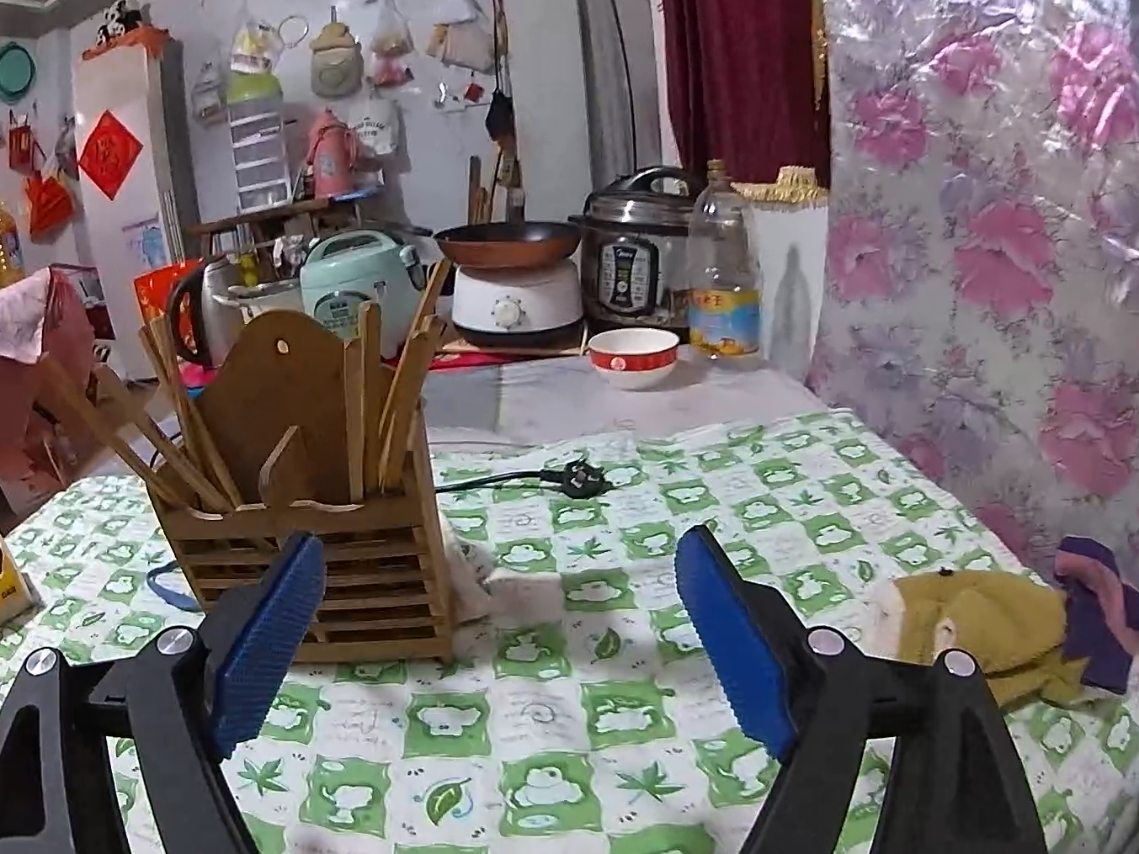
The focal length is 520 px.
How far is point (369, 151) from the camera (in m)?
2.061
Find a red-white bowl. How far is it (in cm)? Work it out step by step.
Location: (633, 358)
Endpoints: (590, 358), (676, 358)
Size in the image = 676 - 590 = 86 px
Actual size ≈ 11.0 cm
Depth = focal length · actual size / size in the image = 520 · 11.0 / 86 = 66.5 cm
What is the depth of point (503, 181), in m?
2.187
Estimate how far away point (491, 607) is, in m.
0.306
